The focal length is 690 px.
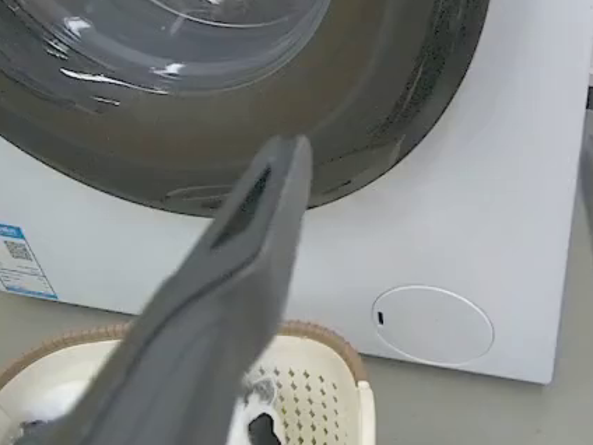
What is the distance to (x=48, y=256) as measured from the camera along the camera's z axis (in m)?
0.764

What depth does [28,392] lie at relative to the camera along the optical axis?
60.7cm

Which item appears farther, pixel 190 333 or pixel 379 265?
pixel 379 265

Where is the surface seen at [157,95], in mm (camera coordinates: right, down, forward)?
(-104, -98, 547)

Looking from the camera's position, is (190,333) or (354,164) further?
(354,164)

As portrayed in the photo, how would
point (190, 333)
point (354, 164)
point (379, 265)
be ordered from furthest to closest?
point (379, 265)
point (354, 164)
point (190, 333)

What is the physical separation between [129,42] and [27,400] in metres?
0.291

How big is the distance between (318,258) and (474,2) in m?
0.307

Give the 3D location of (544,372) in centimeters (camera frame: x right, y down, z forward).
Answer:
(22.6, 13.8, 62.3)

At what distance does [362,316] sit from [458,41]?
33.1 centimetres

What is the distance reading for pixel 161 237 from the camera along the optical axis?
2.209 feet

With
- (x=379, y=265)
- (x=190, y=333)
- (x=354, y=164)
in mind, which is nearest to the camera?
(x=190, y=333)

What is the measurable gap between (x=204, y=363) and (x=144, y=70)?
1.696 feet

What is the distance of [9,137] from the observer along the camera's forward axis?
603mm

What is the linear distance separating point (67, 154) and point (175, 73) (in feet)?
0.369

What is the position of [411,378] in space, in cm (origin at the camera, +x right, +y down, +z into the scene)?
(11.6, 15.3, 70.0)

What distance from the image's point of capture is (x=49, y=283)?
79.8 centimetres

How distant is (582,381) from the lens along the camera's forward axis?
2.167 ft

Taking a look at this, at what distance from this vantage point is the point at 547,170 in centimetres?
46.8

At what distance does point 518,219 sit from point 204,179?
0.241 meters

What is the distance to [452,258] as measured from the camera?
1.838 ft

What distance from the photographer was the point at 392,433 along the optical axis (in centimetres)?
66.6
